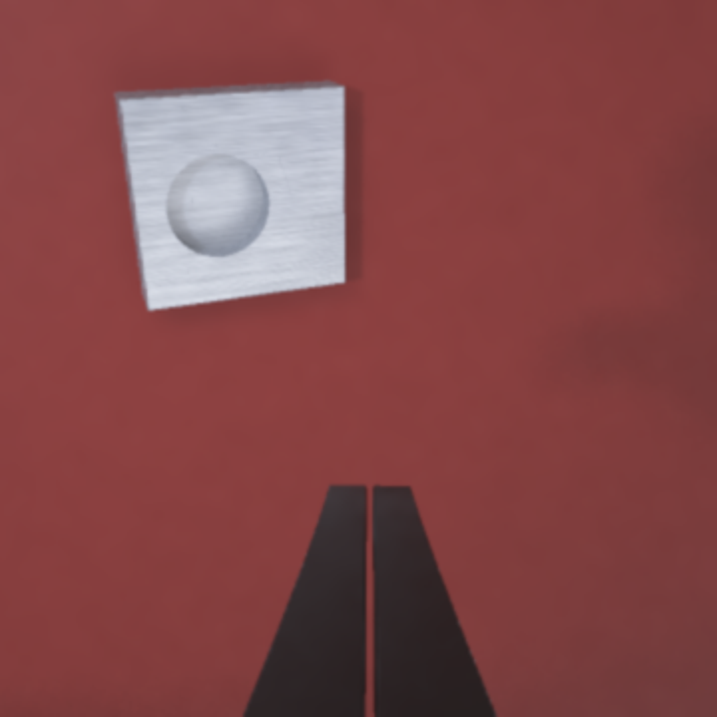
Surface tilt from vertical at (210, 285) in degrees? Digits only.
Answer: 90
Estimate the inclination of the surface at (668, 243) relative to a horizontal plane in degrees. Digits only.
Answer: 0
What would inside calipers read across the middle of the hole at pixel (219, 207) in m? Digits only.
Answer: 0.04
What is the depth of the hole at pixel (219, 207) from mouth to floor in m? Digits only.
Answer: 0.01
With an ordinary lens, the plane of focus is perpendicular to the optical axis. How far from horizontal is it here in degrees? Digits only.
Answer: 34
